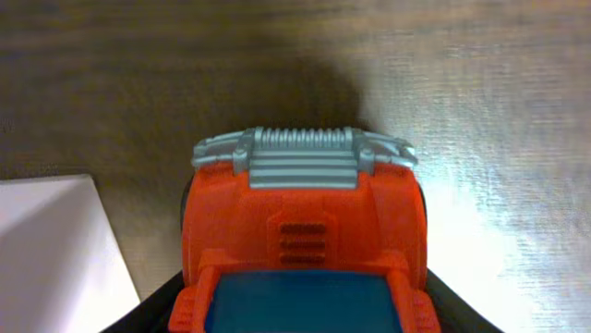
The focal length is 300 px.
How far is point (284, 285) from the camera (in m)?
0.065
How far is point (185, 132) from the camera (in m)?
0.097
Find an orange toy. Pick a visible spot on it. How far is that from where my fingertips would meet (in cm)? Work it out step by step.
Where the fingertips would meet: pixel (292, 275), depth: about 9.5 cm
Orange toy: pixel (268, 225), depth: about 6.8 cm
Ahead = object depth - fingertip depth = 6.8 - 9.5 = -2.7 cm
Right of the fingertips: about -0.5 cm
Down from the fingertips: about -2.1 cm
Total distance = sqrt(ahead^2 + right^2 + down^2) = sqrt((-2.7)^2 + (-0.5)^2 + (-2.1)^2) = 3.5 cm
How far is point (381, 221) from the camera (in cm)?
6.9
